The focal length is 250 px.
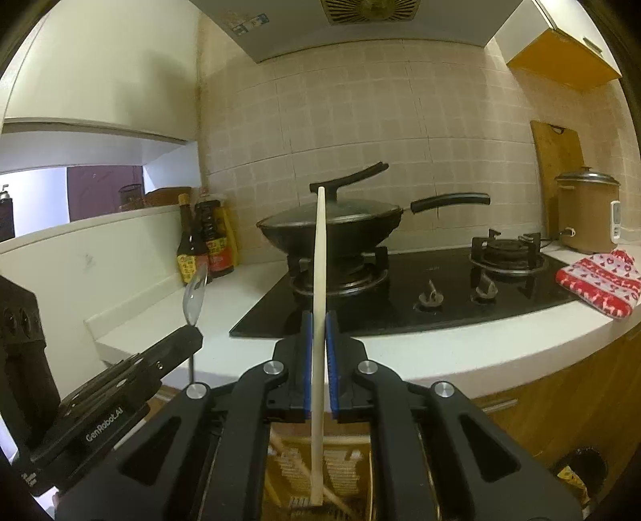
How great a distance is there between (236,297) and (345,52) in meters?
0.868

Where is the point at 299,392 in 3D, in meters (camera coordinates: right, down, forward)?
(-0.006, 0.042, 0.070)

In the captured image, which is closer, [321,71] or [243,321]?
[243,321]

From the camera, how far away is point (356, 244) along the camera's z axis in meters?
0.447

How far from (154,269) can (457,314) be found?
0.715 m

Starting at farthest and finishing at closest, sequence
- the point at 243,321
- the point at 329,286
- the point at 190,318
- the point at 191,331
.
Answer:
1. the point at 329,286
2. the point at 243,321
3. the point at 190,318
4. the point at 191,331

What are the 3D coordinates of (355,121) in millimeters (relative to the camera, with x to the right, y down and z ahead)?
(117, -451, 703)

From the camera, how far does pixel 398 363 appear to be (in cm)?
24.9

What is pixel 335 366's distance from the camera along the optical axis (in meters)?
0.085

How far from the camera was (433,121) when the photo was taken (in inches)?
25.75

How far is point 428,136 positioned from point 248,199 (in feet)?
2.141

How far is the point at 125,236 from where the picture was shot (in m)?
0.481

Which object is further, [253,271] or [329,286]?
[253,271]

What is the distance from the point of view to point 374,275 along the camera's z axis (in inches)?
19.94

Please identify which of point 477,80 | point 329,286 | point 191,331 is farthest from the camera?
point 477,80

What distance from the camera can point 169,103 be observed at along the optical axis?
60.2 cm

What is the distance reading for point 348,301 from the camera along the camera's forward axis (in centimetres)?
42.8

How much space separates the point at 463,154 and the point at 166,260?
99.9 cm

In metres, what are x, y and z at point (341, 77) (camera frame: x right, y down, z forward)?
(0.077, -0.623, 0.664)

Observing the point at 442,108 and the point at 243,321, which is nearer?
the point at 243,321

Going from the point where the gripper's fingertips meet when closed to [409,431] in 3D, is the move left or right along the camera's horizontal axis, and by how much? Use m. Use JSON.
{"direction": "right", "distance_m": 0.023}

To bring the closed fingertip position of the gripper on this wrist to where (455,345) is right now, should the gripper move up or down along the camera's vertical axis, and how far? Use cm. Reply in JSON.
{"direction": "down", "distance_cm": 6.6}

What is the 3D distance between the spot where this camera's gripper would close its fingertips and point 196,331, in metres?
0.085

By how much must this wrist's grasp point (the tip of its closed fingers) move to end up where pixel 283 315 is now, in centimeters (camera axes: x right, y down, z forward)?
(-6.2, 5.6, 28.1)

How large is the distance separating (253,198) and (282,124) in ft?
0.916

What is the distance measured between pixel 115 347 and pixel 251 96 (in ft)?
2.864

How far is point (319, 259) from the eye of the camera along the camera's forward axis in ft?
0.461
